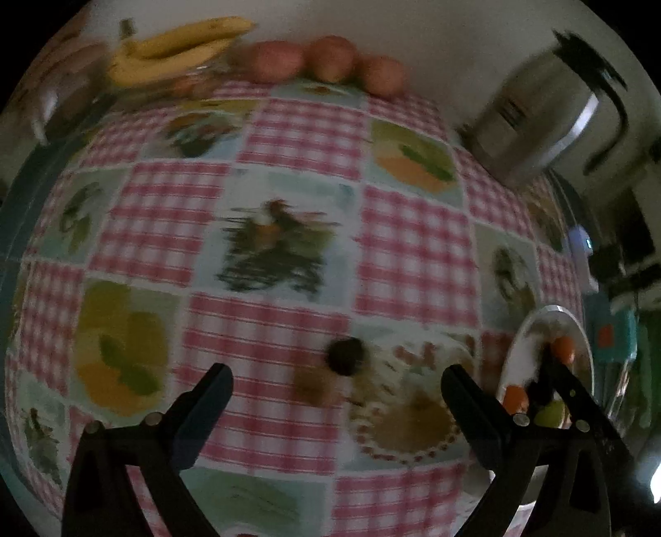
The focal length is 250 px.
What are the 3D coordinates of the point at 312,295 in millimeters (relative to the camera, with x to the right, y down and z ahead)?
(-17, 4, 189)

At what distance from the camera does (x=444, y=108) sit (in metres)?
0.319

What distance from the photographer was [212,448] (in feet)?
0.468

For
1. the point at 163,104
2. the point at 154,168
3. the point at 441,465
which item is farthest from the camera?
the point at 163,104

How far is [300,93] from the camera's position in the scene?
258mm

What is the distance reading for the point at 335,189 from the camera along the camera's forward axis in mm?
219

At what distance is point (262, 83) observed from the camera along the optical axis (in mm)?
252

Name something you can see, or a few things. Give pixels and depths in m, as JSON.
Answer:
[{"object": "red-checked patchwork tablecloth", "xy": [288, 136], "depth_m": 0.227}, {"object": "small dark round fruit", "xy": [345, 356], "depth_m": 0.163}]

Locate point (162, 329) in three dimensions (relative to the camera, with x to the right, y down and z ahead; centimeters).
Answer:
(-13.0, 3.0, 15.9)

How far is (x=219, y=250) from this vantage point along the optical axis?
0.185 meters

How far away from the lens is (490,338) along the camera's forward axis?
210mm

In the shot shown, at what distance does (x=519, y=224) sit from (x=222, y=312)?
360 mm

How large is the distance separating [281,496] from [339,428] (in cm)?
7.3

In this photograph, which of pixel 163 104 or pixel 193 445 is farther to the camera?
pixel 163 104

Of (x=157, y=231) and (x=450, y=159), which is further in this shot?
(x=450, y=159)

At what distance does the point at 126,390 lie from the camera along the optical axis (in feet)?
0.453

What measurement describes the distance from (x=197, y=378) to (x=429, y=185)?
0.282m

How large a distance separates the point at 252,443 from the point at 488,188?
377 millimetres
